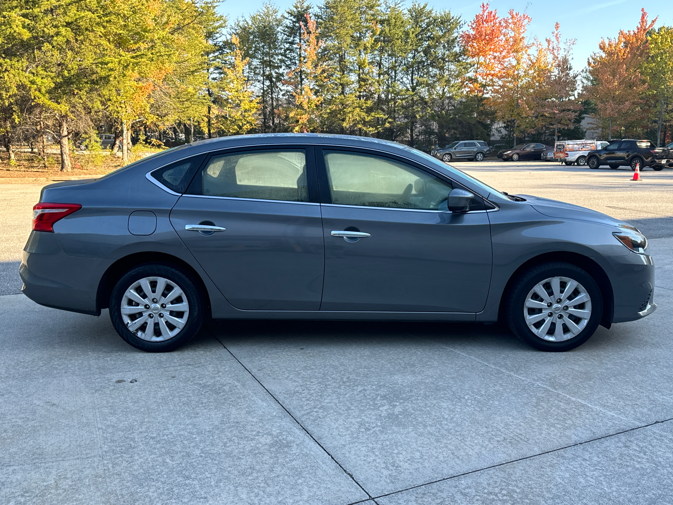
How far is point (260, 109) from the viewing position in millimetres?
63688

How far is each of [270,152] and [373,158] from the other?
2.61ft

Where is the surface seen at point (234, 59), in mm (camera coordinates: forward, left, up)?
(57188, 9528, 17940)

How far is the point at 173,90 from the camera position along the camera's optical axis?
32656 millimetres

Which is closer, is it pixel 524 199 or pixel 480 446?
pixel 480 446

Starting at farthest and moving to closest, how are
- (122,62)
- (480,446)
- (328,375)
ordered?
(122,62) > (328,375) > (480,446)

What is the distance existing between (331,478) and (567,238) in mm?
2712

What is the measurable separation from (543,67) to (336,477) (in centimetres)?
5289

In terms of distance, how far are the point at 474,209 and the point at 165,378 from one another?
2.54m

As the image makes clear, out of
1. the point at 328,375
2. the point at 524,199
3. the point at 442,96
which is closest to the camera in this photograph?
the point at 328,375

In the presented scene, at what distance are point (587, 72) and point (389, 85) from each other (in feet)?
58.4

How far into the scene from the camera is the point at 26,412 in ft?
11.7

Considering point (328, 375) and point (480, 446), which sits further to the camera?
point (328, 375)

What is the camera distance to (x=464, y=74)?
5803cm

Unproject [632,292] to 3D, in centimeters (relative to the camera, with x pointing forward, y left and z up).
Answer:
(468, -226, -31)

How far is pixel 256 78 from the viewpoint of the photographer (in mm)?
63719

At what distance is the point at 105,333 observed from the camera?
5.17 meters

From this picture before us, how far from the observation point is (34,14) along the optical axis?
21219 mm

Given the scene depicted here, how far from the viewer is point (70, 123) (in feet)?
87.9

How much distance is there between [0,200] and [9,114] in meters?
10.8

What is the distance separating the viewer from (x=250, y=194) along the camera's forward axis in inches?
183

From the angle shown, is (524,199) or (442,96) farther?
(442,96)

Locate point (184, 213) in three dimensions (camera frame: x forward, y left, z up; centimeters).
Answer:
(455, 113, 29)
